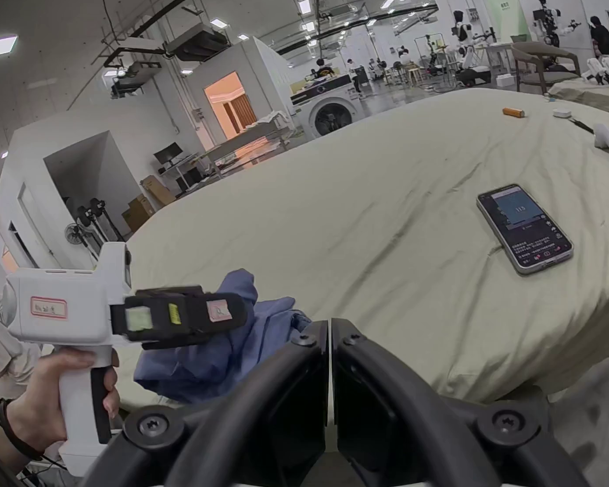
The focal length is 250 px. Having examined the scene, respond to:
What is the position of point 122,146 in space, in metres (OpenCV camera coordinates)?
(-4.330, -2.069, 4.567)

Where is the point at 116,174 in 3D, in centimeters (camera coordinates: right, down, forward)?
(-458.1, -146.4, 477.6)

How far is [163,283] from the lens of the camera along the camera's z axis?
1.792ft

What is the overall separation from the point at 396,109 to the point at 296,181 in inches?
27.57

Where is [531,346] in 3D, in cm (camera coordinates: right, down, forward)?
(18.0, 9.3, 13.6)

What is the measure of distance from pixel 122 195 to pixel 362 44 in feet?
27.15

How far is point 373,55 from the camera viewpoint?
6261 millimetres

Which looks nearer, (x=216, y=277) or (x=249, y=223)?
(x=216, y=277)

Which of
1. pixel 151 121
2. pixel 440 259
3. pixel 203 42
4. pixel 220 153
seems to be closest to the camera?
pixel 440 259

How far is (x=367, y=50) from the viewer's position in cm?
619.4

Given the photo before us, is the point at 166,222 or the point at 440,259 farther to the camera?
the point at 166,222

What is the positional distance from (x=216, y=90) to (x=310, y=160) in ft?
24.29

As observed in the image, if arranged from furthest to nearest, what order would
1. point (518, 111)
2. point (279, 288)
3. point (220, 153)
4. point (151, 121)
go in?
point (151, 121) > point (220, 153) > point (518, 111) > point (279, 288)

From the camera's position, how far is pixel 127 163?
4.69m

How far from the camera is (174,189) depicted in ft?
19.51

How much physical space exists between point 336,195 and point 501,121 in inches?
19.13

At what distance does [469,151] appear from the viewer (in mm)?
410

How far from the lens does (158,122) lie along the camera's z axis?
569.2cm

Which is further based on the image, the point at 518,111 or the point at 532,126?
the point at 518,111

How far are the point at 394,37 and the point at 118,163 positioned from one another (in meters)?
8.83

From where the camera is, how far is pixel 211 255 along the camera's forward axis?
1.818 ft

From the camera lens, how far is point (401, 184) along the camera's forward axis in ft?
1.41

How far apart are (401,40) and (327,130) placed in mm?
7127
